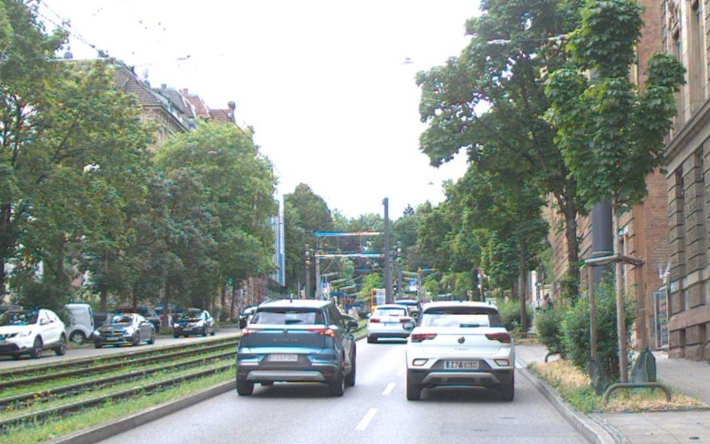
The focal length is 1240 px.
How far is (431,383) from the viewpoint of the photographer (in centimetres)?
1915

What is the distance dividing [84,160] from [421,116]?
32.8 metres

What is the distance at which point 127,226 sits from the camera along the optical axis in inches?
2311

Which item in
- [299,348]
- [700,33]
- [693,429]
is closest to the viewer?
[693,429]

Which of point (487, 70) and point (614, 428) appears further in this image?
point (487, 70)

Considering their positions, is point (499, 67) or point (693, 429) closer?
point (693, 429)

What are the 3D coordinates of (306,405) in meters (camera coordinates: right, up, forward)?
(-0.75, -2.66, 19.06)

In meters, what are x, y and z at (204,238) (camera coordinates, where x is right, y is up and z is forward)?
(-8.99, -0.98, 76.29)

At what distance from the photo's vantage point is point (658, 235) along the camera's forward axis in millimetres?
34488

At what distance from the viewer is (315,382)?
66.0ft

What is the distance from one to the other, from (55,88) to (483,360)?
107 ft

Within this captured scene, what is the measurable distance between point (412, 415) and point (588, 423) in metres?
3.27

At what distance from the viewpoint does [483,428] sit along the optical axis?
15.4 metres

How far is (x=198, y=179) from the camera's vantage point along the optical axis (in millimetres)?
77579

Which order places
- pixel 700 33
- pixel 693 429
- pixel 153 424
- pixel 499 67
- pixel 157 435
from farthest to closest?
pixel 700 33, pixel 499 67, pixel 153 424, pixel 157 435, pixel 693 429

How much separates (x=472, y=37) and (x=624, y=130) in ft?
30.0

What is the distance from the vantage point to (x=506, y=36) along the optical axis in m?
25.5

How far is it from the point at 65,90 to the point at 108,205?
9.11 metres

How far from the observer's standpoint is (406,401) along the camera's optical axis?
64.8ft

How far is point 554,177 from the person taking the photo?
2631 cm

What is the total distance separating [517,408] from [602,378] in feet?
5.08

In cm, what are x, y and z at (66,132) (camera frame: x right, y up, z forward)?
(-1147, 335, 5159)
